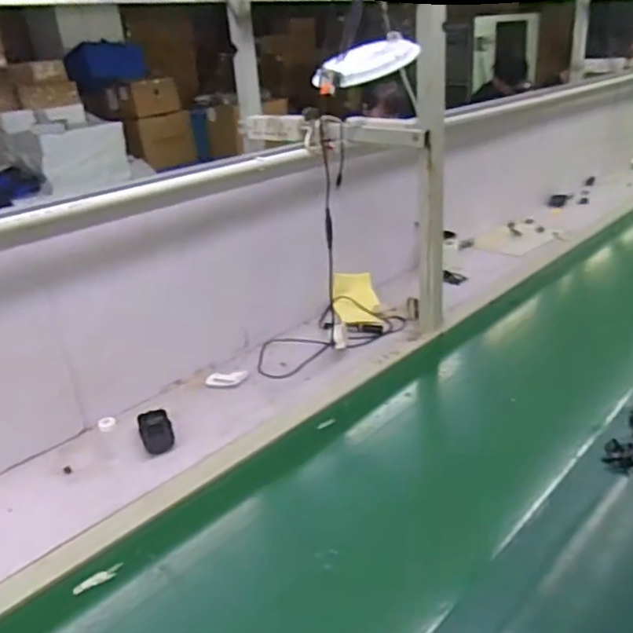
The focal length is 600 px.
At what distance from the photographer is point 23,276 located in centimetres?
91.6

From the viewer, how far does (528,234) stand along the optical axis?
6.075 ft

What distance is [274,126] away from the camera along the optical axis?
4.556 feet

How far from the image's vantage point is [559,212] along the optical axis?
2.02 metres

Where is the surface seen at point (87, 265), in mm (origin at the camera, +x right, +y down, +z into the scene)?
(-371, -83, 977)

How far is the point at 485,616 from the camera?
0.68m

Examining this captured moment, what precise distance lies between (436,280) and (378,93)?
1.54m

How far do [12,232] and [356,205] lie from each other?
811mm

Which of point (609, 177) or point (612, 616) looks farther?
point (609, 177)

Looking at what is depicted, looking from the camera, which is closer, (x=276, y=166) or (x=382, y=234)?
(x=276, y=166)

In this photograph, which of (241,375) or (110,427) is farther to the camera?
(241,375)

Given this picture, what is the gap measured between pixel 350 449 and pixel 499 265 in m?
0.87

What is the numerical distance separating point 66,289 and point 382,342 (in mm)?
620

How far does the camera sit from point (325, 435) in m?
1.02

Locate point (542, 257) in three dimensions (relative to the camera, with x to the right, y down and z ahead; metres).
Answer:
(0.647, -0.168, 1.729)

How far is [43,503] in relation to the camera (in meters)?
0.88

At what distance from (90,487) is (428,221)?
2.594 feet

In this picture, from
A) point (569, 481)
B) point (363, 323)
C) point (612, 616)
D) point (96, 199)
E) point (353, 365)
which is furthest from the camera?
point (363, 323)

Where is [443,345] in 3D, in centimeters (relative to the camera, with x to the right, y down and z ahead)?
(26.8, 6.2, 127.4)

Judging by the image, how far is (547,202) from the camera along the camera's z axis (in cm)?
210.4

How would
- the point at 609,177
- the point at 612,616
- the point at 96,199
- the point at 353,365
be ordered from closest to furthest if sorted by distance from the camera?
the point at 612,616 → the point at 96,199 → the point at 353,365 → the point at 609,177

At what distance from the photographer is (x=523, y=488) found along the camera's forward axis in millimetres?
1193

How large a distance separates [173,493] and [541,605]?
512 millimetres
